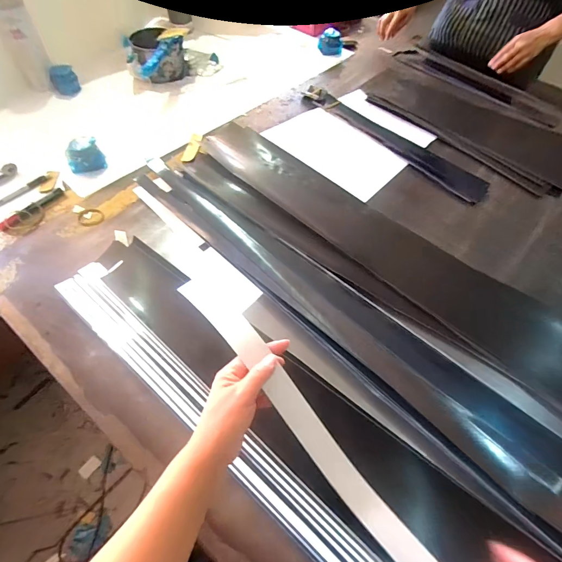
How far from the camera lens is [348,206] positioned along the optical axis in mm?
762

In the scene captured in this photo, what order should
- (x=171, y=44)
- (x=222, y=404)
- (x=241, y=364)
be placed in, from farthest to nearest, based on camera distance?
(x=171, y=44)
(x=241, y=364)
(x=222, y=404)

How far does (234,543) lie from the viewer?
0.437 m

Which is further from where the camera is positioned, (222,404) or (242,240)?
(242,240)

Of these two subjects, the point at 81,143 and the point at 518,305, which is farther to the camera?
the point at 81,143

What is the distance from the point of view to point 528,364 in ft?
2.097

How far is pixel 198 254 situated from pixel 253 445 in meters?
0.351

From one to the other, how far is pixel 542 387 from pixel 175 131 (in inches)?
37.88

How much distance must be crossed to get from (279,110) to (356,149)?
9.34 inches

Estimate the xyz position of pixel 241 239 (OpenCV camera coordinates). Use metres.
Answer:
(-0.076, -0.078, 0.671)

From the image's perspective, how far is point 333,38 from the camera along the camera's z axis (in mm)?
1058

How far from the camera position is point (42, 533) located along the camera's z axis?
119.9 cm

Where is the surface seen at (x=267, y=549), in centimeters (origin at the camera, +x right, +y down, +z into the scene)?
(-1.7, 33.6, 44.1)

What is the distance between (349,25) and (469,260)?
105.7 cm

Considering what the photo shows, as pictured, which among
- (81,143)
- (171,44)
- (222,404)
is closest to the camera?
(222,404)

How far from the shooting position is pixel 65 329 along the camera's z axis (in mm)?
589

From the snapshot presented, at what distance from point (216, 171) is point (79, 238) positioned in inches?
12.42

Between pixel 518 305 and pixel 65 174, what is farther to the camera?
pixel 65 174

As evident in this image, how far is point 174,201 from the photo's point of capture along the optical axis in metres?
0.728

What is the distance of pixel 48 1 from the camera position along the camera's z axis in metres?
0.846

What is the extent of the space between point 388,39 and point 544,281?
2.885ft

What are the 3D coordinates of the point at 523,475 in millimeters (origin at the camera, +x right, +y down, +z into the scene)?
(332, 267, 483)

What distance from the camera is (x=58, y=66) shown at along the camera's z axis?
0.894 meters
